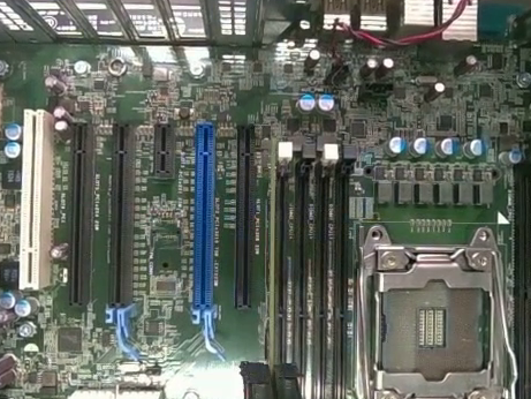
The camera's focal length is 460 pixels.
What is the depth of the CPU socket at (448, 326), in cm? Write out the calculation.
Physical span ≈ 7.9 cm
Opposite edges: (355, 325), (507, 328)
Span in the image = √((507 - 355)² + (328 - 325)²) = 152 px
Distance = focal length × physical span / span in the image = 460 × 7.9 / 152 = 23.9 cm
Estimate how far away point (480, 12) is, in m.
0.224
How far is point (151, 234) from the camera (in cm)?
23.1
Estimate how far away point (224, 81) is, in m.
0.234
